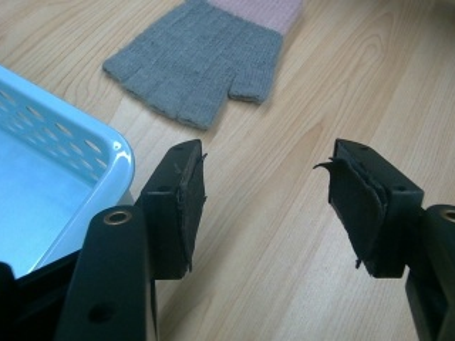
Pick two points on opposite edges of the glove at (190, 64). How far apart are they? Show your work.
Actual size ≈ 12.6 cm
Edges: (104, 64), (275, 64)
Size in the image = 275 - 104 = 171 px
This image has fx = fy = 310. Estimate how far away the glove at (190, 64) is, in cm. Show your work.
Distance = focal length * actual size / size in the image = 310 * 12.6 / 171 = 22.8 cm
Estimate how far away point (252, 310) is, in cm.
17.5
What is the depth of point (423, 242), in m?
0.073
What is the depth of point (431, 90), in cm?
26.4
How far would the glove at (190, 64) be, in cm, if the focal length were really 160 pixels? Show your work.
Distance = focal length * actual size / size in the image = 160 * 12.6 / 171 = 11.8 cm
